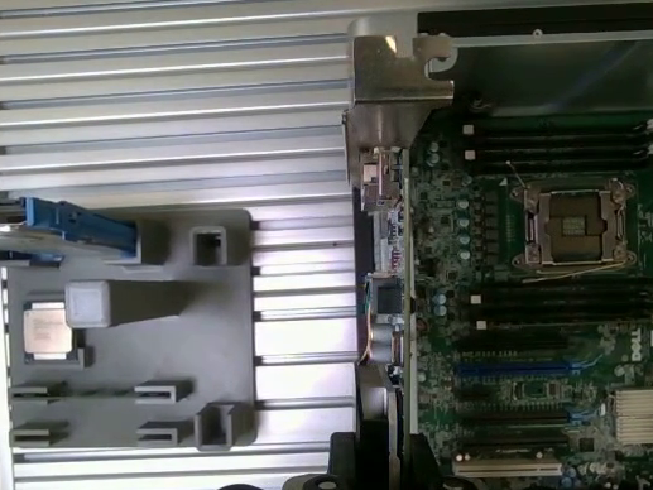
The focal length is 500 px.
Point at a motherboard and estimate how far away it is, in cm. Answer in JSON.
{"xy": [580, 243], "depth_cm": 40.4}
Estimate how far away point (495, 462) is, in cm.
40.8
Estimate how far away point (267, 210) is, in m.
0.435
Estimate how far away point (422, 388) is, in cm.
41.3
